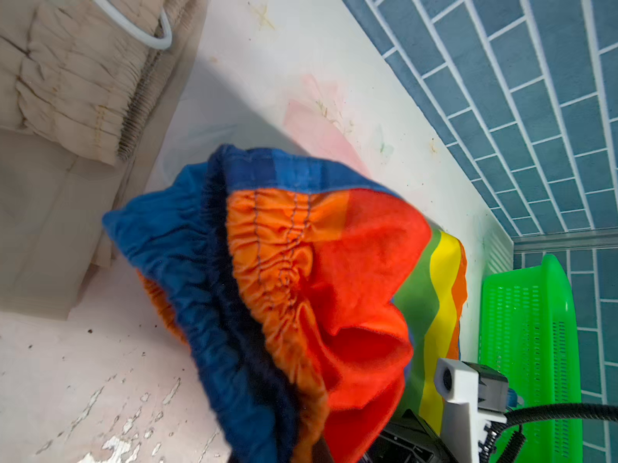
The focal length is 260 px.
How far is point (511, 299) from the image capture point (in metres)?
0.505

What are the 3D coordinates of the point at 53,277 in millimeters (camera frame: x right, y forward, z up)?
(-128, 114, -21)

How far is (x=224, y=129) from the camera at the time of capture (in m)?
0.204

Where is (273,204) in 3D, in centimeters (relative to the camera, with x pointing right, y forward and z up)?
(-1.4, 9.7, 0.9)

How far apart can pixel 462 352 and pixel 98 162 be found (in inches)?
22.11

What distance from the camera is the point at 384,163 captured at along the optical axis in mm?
366

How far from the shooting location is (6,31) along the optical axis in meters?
0.095

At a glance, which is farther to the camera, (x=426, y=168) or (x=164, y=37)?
(x=426, y=168)

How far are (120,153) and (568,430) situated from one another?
0.827 meters

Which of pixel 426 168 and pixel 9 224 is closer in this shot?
pixel 9 224

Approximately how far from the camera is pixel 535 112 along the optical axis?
0.466m

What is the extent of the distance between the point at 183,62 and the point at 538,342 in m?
0.590

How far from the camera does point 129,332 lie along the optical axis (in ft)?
0.471

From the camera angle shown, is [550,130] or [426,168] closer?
[426,168]

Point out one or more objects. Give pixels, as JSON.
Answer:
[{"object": "waistband", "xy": [269, 260]}]

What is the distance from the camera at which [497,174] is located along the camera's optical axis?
1.986 feet

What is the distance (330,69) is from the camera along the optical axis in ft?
0.998

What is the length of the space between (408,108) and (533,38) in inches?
5.60
